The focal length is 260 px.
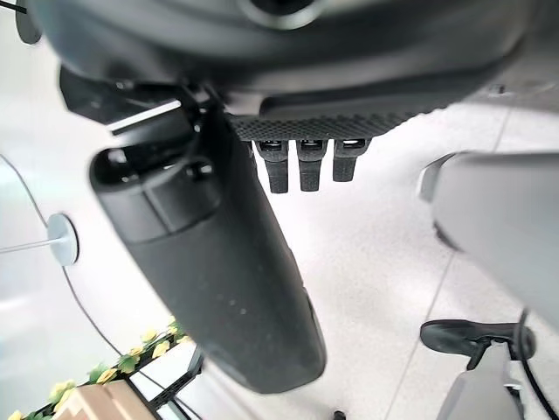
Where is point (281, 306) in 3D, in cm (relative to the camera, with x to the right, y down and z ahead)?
(0.1, 2.7, 7.7)

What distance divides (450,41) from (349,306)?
641mm

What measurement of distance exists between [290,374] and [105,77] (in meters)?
0.097

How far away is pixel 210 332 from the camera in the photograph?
0.072 metres

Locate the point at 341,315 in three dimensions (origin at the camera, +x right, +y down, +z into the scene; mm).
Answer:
(148, 241, 633)

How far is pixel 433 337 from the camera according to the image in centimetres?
54.2

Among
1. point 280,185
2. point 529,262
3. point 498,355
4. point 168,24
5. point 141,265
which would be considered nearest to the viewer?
point 168,24

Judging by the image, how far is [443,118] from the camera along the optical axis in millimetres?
487

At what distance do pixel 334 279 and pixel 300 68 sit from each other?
62.0 centimetres

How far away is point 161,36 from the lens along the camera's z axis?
41 millimetres

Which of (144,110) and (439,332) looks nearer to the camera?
(144,110)

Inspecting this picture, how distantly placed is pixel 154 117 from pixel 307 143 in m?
0.094

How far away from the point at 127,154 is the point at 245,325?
2.05 inches

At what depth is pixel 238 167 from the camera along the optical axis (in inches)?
2.45

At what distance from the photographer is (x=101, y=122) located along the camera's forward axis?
0.052 meters

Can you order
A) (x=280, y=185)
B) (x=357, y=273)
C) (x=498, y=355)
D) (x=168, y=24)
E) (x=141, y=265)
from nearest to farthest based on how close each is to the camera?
(x=168, y=24) → (x=141, y=265) → (x=280, y=185) → (x=498, y=355) → (x=357, y=273)

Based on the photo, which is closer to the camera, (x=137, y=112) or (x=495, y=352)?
(x=137, y=112)

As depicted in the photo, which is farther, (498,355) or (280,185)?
(498,355)

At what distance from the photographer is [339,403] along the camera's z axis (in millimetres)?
667

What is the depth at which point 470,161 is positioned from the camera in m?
0.182

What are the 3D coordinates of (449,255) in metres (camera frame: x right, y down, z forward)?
(0.333, 0.079, 0.516)

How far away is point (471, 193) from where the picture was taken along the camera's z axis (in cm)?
17.2

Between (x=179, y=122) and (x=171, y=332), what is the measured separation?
0.719 m
